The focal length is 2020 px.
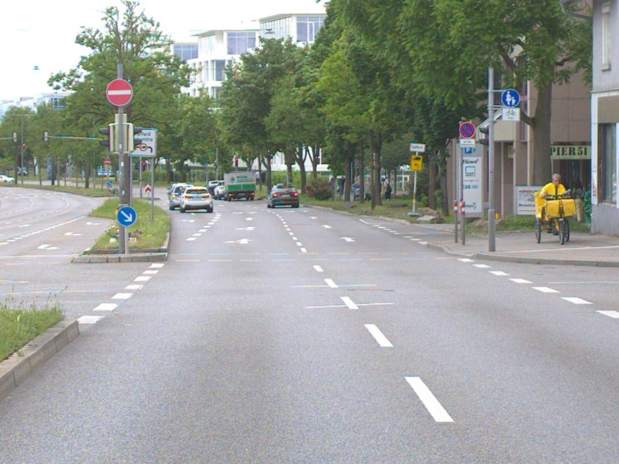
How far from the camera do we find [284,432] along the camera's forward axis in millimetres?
12607

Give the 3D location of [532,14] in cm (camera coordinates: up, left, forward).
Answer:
(701, -722, 6547)

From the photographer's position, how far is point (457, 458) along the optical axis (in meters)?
11.4

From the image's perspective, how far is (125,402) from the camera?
560 inches

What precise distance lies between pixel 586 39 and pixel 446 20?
4.48 meters

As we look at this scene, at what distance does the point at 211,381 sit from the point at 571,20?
47.0 meters

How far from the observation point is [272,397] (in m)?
14.6

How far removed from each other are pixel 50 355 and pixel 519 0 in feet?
143

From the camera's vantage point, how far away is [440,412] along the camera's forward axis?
45.1ft

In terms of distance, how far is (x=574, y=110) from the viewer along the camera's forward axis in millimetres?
74472

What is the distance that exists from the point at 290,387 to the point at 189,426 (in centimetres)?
254

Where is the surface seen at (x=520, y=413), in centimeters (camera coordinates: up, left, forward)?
(-123, -144, 1384)

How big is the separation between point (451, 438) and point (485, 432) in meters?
0.33

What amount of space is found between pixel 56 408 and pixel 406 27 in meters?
49.2

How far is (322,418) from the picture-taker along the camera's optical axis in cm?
1330

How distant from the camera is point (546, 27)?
63202mm

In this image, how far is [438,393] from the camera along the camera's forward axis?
15033 mm

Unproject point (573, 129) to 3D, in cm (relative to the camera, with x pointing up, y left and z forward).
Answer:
(376, -975, 7449)
